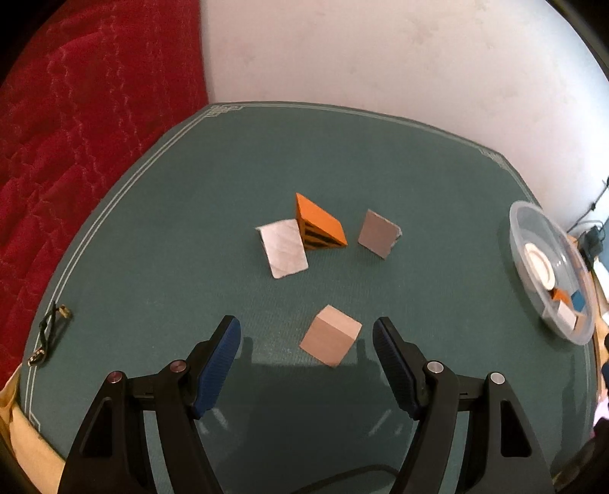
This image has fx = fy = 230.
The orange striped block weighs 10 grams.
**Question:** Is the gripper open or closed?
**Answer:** It is open.

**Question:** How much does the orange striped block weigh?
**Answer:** The orange striped block weighs 10 grams.

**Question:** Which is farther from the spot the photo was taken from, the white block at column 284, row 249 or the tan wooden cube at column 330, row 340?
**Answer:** the white block

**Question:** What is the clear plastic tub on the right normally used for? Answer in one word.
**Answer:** Storage

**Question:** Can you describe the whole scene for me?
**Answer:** A black two-fingered gripper is held over a dark green surface with a pale decorative border, where four small blocks are lying, one of them orange with dark stripes. A clear plastic tub holding more small pieces is on the right. Red quilted fabric is at the upper left and a pale wall is behind the table.

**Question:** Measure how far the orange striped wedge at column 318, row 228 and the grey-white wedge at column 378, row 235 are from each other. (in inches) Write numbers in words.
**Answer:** two inches

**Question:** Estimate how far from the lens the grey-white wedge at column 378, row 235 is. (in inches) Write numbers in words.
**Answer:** seven inches

